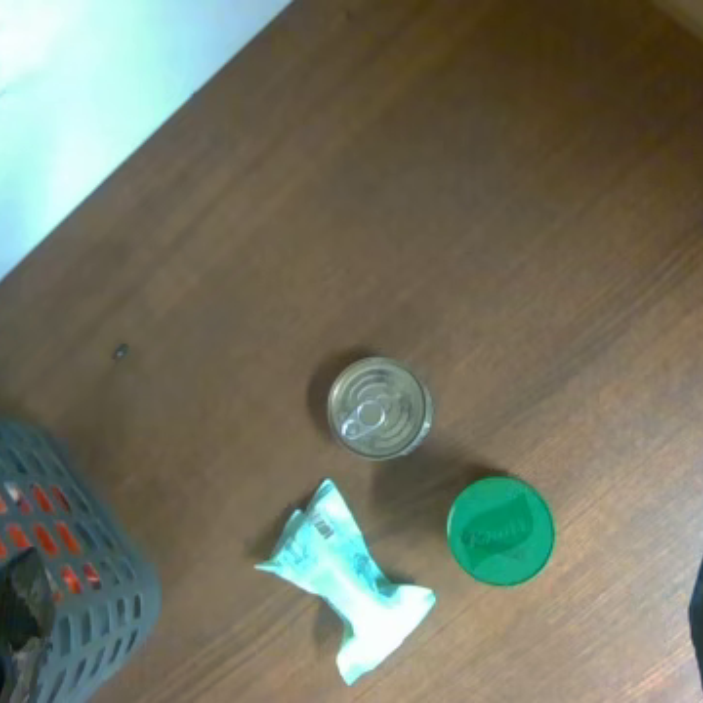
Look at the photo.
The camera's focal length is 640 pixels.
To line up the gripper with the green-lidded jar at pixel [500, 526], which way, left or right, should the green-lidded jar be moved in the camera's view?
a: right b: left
b
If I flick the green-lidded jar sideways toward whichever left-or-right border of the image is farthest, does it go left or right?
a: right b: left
b
